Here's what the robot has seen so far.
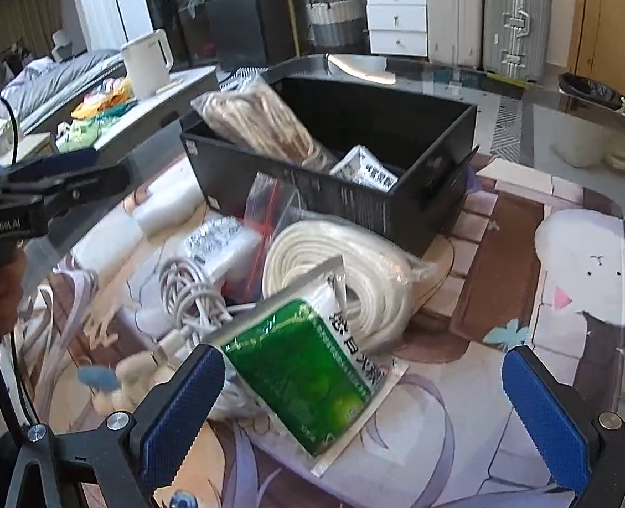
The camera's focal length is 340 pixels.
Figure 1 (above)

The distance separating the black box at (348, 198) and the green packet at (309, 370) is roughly 7.8 cm.
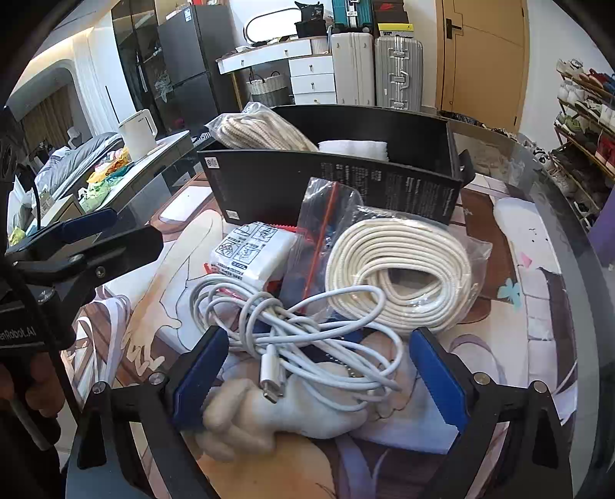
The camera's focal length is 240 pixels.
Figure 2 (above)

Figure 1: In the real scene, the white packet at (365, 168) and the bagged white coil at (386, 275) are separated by 12.8 cm, point to point.
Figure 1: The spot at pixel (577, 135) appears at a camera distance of 31.5 cm.
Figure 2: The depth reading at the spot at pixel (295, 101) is 157.1 cm.
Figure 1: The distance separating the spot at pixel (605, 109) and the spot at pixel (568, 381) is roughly 47.4 cm.
